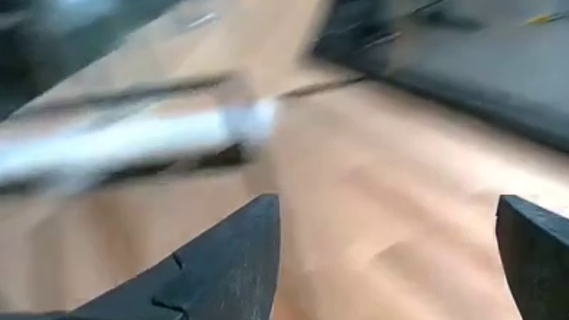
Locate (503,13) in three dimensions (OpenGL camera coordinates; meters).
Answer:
(1.545, 1.034, -3.063)

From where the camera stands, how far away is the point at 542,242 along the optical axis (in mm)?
80

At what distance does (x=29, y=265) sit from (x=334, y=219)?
0.287 metres

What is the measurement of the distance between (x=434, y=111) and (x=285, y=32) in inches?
8.32

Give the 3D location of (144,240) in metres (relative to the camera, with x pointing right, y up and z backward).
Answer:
(-0.125, -0.072, -0.454)

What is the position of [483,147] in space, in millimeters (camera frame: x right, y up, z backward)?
(192, 11, -430)

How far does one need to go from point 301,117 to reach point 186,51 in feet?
0.659

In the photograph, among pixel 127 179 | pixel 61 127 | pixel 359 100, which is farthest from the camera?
pixel 359 100

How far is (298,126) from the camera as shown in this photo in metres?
0.581

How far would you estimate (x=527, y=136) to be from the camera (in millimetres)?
412

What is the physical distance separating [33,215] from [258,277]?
535 mm

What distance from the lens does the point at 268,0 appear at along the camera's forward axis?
525 mm

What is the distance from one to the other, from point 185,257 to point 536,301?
6.4 cm

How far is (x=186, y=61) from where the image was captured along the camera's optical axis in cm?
41.5

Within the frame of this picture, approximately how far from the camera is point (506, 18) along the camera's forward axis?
2.998 metres

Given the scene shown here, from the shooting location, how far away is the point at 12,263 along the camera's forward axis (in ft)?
1.572

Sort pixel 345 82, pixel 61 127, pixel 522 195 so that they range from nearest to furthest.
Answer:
pixel 61 127
pixel 522 195
pixel 345 82

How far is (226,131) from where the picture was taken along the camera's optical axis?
0.803ft

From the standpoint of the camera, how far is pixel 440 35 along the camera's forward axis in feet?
10.478

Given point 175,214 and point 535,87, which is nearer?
point 175,214

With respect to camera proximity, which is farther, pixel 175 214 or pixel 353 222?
pixel 175 214

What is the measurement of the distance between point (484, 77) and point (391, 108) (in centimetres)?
218.2

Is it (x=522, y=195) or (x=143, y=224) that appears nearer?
(x=522, y=195)
